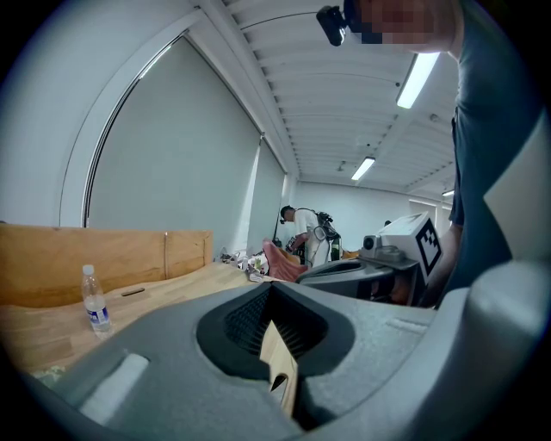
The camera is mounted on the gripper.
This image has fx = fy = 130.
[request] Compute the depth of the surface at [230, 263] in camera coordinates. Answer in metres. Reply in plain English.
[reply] About 1.39 m from the camera.
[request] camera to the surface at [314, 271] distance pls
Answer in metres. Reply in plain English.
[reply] 0.14 m from the camera.
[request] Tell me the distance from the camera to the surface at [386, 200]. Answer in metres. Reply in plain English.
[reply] Depth: 3.89 m.
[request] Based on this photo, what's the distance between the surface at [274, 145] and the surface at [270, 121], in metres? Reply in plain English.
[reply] That's roughly 0.58 m.
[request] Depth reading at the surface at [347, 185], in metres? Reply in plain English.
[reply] The camera is 4.27 m from the surface at [347, 185].
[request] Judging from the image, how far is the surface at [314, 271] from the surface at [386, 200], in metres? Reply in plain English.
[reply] About 5.56 m apart.
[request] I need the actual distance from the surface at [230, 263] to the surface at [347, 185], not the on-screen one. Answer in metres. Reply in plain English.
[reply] It comes to 4.58 m.
